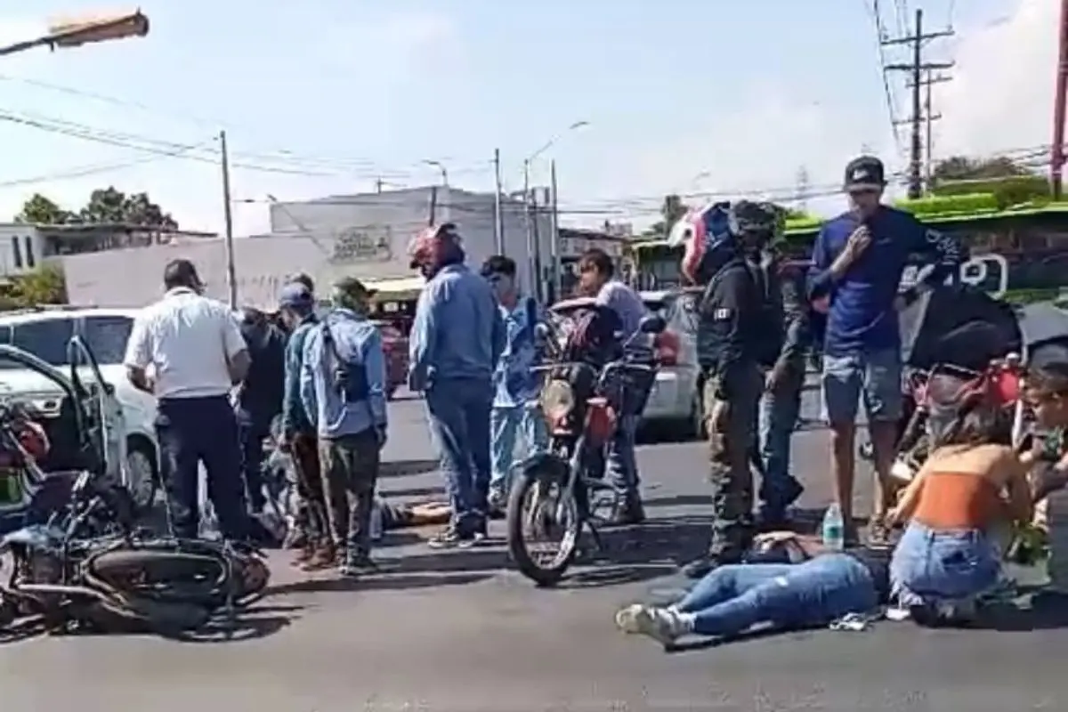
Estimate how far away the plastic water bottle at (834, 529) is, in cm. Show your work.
Edge pixels: (833, 503), (832, 550)
Physical size ≈ 25.1 cm
Apparent size = √((833 − 832)² + (550 − 503)²) = 47 px
Focal length ≈ 1650 px
Distance = focal length × physical size ÷ apparent size = 1650 × 25.1 ÷ 47 = 881.2 cm
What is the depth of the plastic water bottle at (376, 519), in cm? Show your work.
Edge pixels: (376, 497), (376, 541)
Physical size ≈ 29.7 cm
Apparent size = 541 − 497 = 44 px
Distance = focal length × physical size ÷ apparent size = 1650 × 29.7 ÷ 44 = 1113.8 cm
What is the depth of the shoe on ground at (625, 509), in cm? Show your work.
Edge pixels: (612, 513), (644, 513)
Physical size ≈ 22.2 cm
Apparent size = 644 − 612 = 32 px
Distance = focal length × physical size ÷ apparent size = 1650 × 22.2 ÷ 32 = 1144.7 cm
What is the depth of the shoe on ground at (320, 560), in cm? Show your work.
Edge pixels: (299, 565), (336, 555)
Physical size ≈ 23.3 cm
Apparent size = √((336 − 299)² + (565 − 555)²) = 38 px
Distance = focal length × physical size ÷ apparent size = 1650 × 23.3 ÷ 38 = 1011.7 cm
